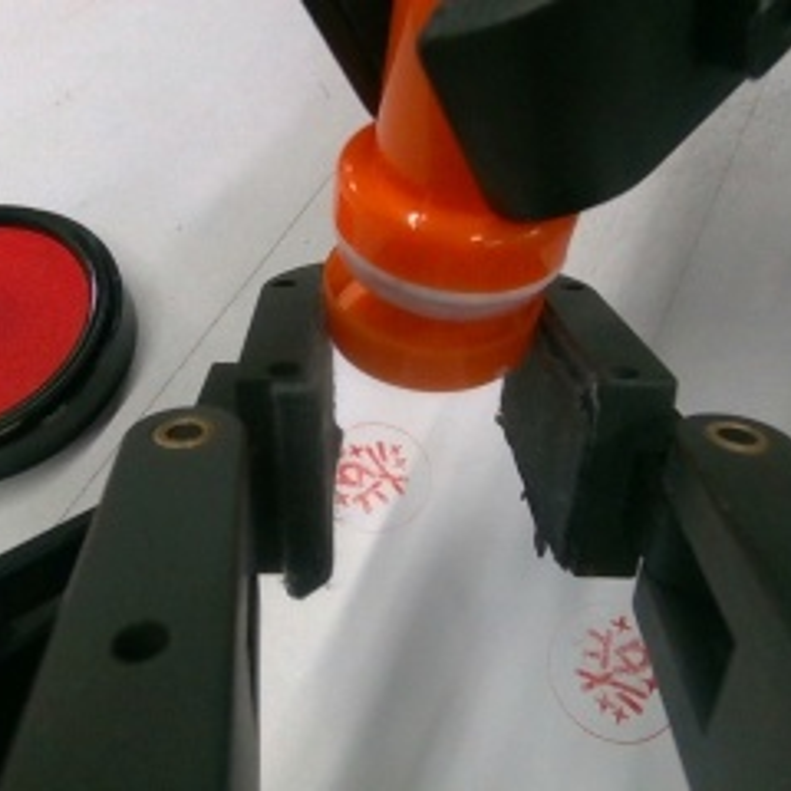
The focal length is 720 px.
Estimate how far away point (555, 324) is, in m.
0.085
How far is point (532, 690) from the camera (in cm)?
12.7
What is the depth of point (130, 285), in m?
0.175
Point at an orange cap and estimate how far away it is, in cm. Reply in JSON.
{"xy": [443, 271], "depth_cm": 7.2}
